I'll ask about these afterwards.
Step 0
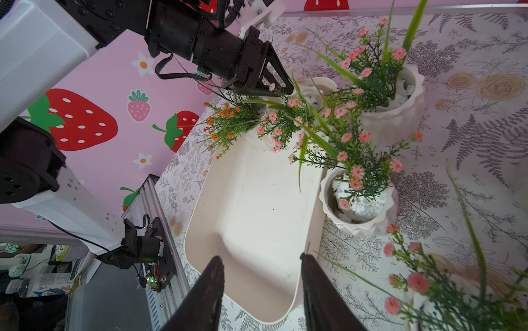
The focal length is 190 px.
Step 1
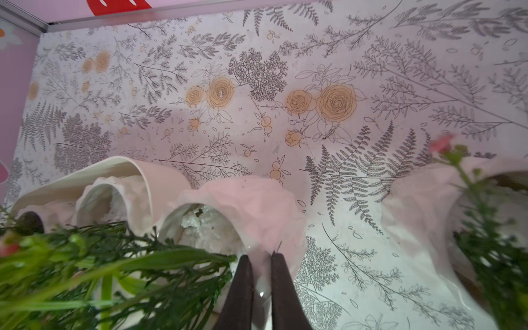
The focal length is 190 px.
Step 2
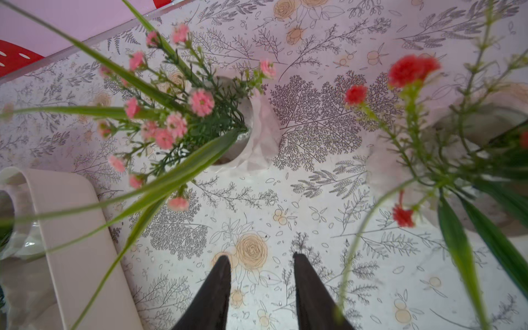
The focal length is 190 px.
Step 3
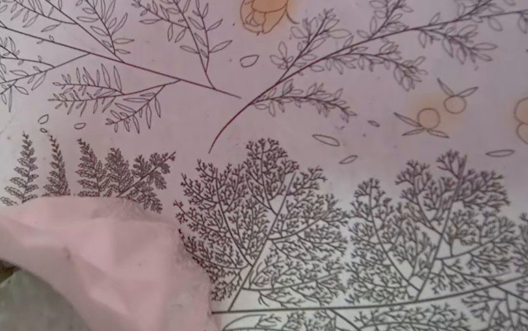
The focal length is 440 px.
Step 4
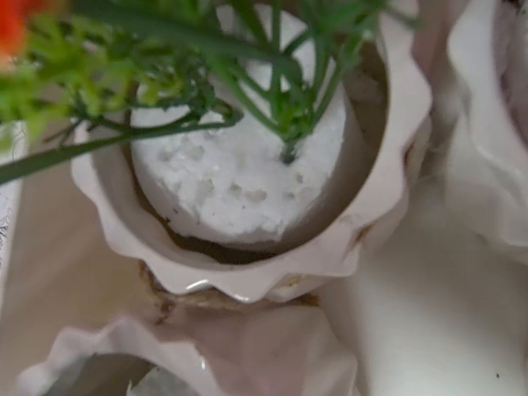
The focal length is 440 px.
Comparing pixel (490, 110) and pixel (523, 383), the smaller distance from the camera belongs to pixel (490, 110).
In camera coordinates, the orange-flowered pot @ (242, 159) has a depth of 109 mm.
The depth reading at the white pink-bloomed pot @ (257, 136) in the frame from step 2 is 151 mm.
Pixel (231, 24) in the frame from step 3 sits 172 mm from the camera.
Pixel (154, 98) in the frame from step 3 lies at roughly 169 mm from the camera.
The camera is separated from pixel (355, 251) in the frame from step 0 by 275 mm.
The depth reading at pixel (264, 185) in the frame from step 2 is 224 mm.
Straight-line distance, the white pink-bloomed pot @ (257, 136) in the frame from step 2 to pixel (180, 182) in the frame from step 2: 75 mm.
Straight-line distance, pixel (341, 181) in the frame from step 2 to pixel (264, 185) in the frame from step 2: 87 mm.
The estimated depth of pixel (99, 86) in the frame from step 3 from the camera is 169 mm.
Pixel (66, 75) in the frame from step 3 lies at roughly 169 mm from the camera.
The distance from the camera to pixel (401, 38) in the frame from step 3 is 172 mm.
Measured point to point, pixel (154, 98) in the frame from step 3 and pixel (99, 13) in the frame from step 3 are 42 mm apart.
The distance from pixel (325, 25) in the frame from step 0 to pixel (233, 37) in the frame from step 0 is 361 mm.
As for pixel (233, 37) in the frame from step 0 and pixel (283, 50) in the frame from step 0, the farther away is pixel (283, 50) in the frame from step 0.
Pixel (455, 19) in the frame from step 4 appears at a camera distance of 96 mm.
